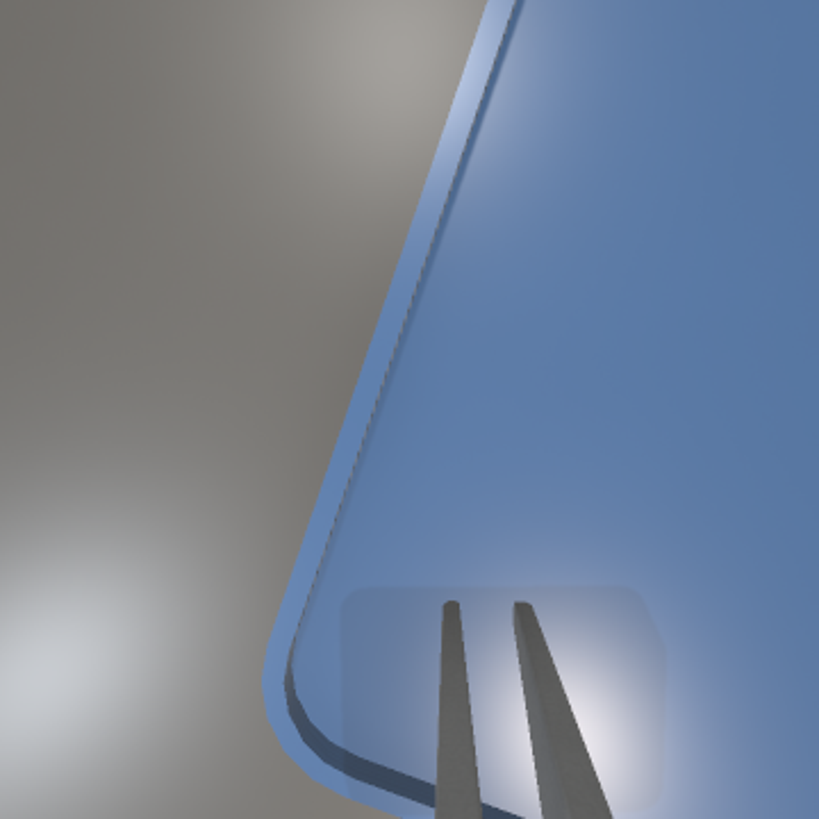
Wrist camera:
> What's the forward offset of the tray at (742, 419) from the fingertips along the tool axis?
1.6cm
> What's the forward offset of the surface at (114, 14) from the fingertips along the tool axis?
5.2cm
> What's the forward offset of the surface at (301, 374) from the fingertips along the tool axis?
2.6cm
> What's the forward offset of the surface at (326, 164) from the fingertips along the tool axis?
4.0cm
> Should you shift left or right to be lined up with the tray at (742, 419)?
right
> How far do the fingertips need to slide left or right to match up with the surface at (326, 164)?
left 3.4cm
